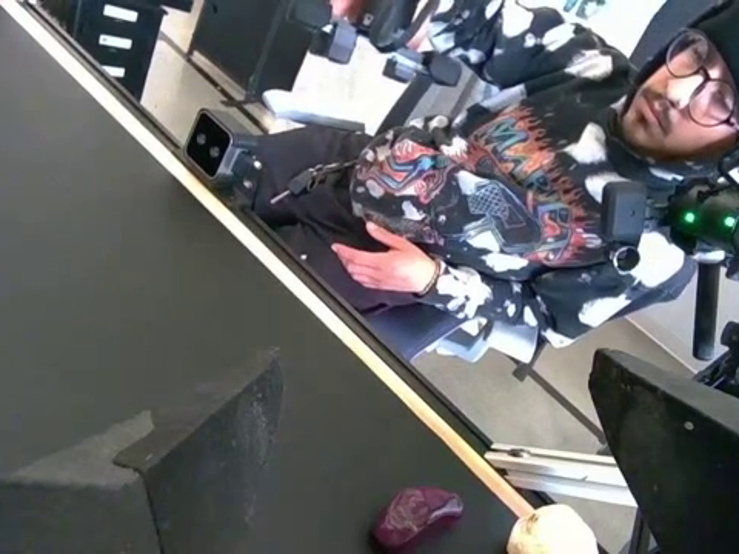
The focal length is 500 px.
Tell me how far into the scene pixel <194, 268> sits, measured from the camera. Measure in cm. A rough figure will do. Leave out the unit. 33
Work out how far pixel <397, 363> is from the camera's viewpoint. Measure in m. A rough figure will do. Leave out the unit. 0.36
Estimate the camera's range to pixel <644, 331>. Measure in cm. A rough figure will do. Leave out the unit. 305
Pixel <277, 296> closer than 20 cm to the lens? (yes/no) No.
